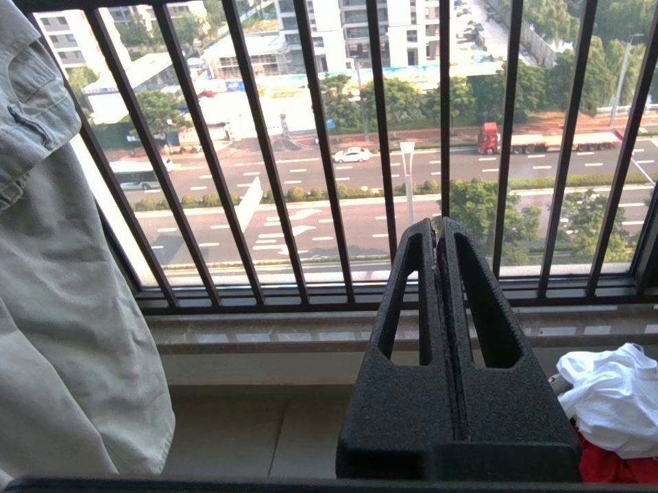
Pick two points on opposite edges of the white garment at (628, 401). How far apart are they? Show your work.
True size ≈ 22.3 cm
Edge pixels: (623, 345), (633, 457)
Apparent size = √((633 − 623)² + (457 − 345)²) = 112 px
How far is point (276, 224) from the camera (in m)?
1.086
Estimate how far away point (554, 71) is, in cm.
83.4
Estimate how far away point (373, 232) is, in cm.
110.0
